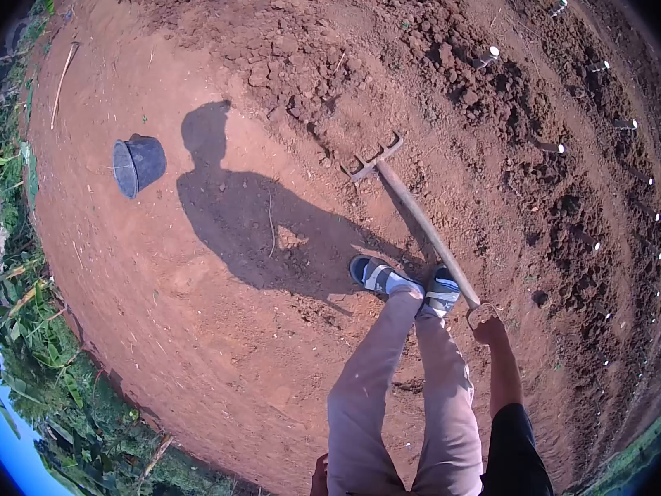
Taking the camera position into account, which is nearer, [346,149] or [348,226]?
[346,149]

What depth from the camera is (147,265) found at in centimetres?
122.9

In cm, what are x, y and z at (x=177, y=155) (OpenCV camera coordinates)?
(-67.5, -41.2, 92.2)

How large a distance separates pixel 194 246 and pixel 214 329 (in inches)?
18.71

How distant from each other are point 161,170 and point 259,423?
196.0 centimetres

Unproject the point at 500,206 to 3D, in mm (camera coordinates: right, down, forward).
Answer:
(551, -137, 682)

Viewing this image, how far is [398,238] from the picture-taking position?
77.1 cm

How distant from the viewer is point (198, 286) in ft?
4.15

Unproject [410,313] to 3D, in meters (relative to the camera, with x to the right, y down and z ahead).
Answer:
(0.233, 0.191, 0.701)

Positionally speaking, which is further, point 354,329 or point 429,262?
point 354,329

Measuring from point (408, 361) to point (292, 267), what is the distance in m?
0.64

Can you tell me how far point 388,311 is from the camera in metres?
0.68

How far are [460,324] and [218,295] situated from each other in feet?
3.89

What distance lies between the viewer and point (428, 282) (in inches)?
30.45

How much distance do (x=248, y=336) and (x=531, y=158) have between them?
151.5 centimetres

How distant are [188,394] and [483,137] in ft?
10.11

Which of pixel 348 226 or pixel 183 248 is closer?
pixel 348 226

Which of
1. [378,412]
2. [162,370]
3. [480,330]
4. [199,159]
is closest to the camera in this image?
[378,412]

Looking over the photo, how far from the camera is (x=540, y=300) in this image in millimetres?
711

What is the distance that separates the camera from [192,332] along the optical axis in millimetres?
1350

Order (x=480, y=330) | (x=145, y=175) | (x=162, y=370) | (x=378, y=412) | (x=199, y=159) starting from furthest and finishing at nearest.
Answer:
(x=162, y=370) > (x=145, y=175) > (x=199, y=159) > (x=480, y=330) > (x=378, y=412)

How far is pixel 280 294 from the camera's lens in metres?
1.18

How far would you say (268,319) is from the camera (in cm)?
127.1
